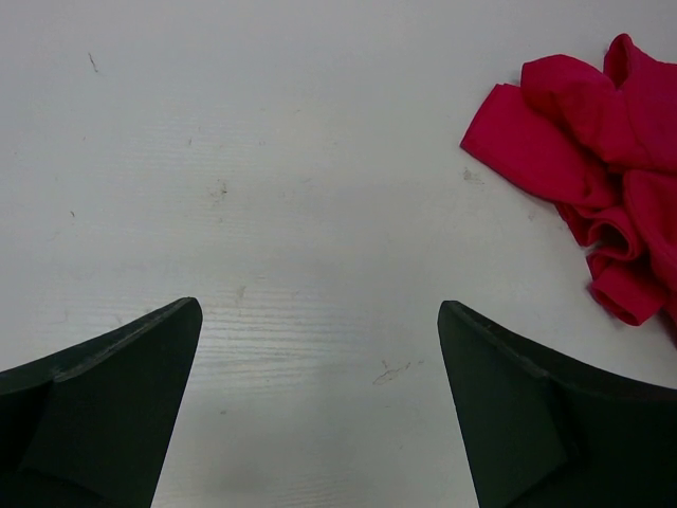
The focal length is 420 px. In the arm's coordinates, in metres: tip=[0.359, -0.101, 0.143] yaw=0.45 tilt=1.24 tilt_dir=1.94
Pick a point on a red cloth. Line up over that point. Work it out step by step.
Red cloth: pixel (584, 137)
Going straight down, the gripper lands at: (281, 351)
Gap right in the image: about 0.228 m
Gap up in the image: about 0.172 m
Image right, in the arm's axes = (cos(yaw), sin(yaw)) = (cos(0.45), sin(0.45)) = (0.900, 0.435)
Image up, in the arm's axes = (-sin(yaw), cos(yaw)) = (-0.435, 0.900)
Move = gap right * image right + gap up * image up = 0.228 * (0.900, 0.435) + 0.172 * (-0.435, 0.900) = (0.130, 0.254) m
Target = tip + move = (0.359, -0.101) + (0.130, 0.254) = (0.489, 0.153) m
Length of the move = sqrt(0.130^2 + 0.254^2) = 0.285 m
Lined up to begin with (within 0.02 m)? 0.285 >= 0.02, so no
